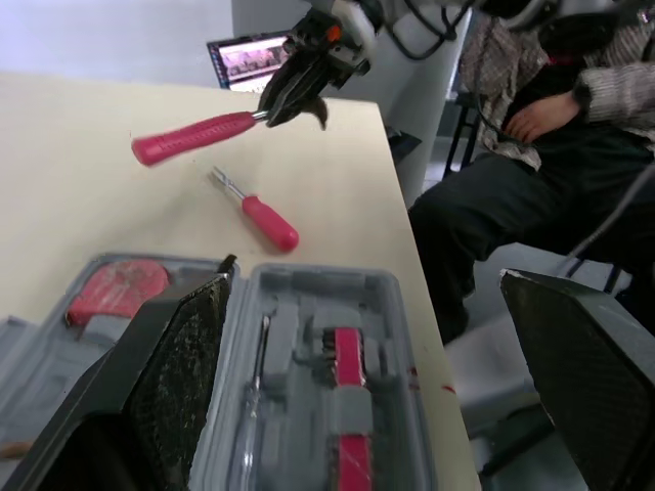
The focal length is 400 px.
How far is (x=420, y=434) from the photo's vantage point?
22.9cm

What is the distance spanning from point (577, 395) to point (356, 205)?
1.212 ft

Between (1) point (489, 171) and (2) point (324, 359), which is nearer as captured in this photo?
(2) point (324, 359)

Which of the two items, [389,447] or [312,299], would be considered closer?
[389,447]

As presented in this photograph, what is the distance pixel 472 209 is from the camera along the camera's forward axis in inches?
33.30

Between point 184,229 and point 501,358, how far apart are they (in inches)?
13.48

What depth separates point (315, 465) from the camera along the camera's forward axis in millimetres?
217

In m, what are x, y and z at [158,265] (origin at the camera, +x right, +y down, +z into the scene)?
(-0.135, 0.014, 0.312)

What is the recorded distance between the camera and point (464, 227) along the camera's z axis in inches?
33.07

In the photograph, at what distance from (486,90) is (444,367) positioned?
0.825m

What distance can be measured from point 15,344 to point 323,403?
19.7 centimetres

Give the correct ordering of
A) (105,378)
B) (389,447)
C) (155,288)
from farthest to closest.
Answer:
1. (155,288)
2. (389,447)
3. (105,378)

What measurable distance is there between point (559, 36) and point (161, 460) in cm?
40.3

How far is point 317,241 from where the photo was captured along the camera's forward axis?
1.244 feet

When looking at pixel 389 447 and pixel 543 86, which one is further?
pixel 543 86

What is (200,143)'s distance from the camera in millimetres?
351

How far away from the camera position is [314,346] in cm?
27.2

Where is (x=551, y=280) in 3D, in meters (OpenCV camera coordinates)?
(0.049, 0.007, 0.088)

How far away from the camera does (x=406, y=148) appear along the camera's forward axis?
95.8 centimetres

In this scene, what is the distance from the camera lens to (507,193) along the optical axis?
0.850 meters

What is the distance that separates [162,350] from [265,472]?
0.177 metres

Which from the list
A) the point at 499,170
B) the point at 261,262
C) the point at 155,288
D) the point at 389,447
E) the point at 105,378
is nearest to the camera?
the point at 105,378

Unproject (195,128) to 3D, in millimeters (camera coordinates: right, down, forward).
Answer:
(-117, -103, 346)
